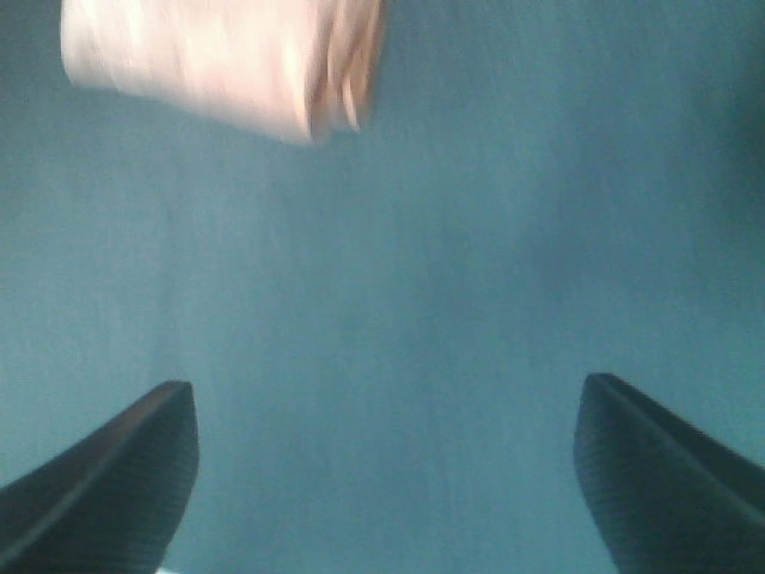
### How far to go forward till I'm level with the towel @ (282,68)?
222 millimetres

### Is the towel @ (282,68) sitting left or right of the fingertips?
Left

